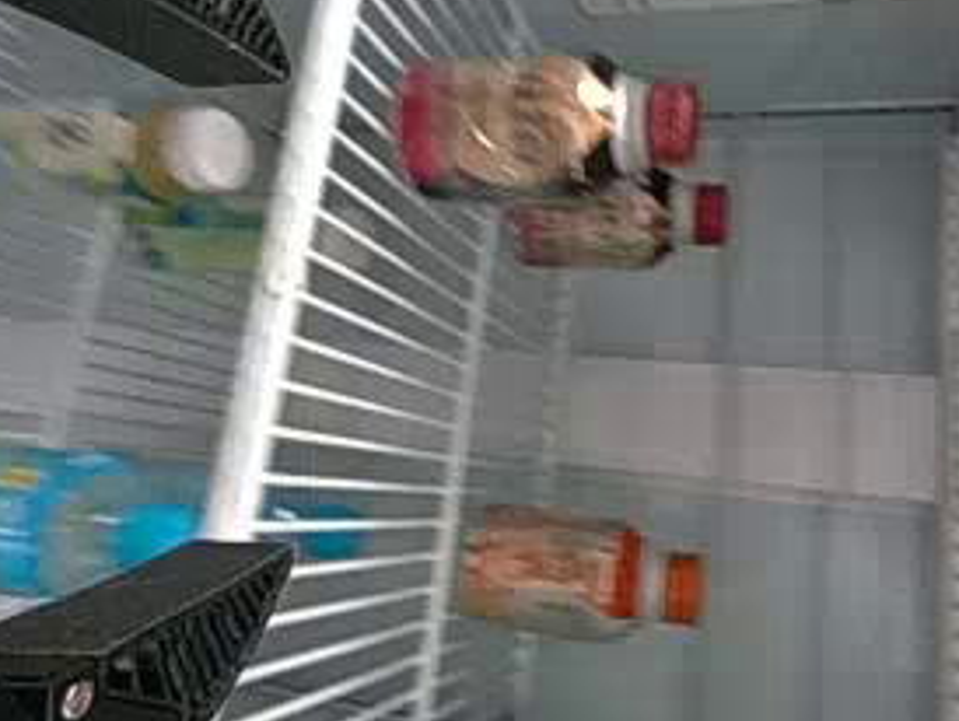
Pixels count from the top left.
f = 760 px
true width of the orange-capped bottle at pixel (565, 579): 6.3 centimetres
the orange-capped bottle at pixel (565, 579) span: 12.7 centimetres
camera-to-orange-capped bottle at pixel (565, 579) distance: 39.5 centimetres
